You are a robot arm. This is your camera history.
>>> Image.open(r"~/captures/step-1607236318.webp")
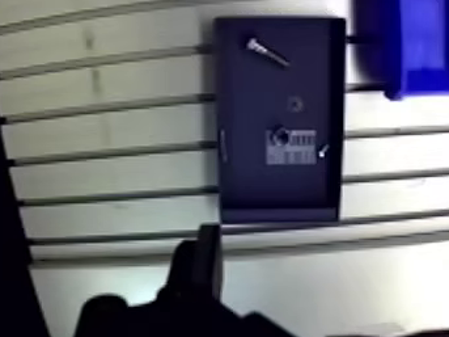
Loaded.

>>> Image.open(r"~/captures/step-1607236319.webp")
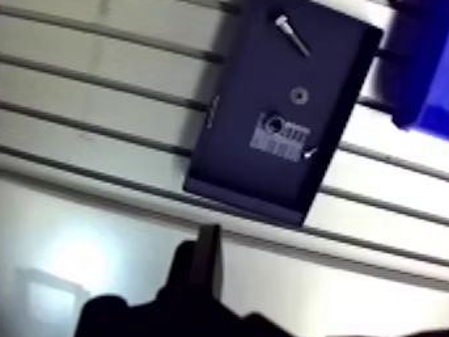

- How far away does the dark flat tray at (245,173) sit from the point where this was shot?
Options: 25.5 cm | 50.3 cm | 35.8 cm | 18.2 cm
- 50.3 cm
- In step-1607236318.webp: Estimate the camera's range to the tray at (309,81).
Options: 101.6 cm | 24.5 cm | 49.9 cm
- 49.9 cm
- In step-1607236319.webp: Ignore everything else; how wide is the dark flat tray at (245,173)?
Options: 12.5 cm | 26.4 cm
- 12.5 cm
